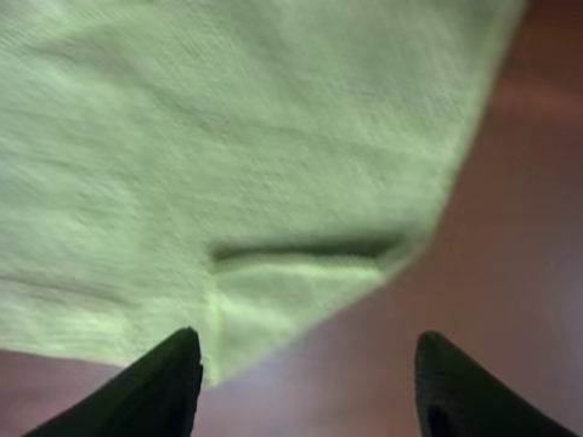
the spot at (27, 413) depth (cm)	27.0
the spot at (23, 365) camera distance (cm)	25.3
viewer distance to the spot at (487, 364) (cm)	24.6
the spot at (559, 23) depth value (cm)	16.8
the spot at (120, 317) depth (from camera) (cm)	23.6
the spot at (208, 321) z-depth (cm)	23.6
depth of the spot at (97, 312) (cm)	23.5
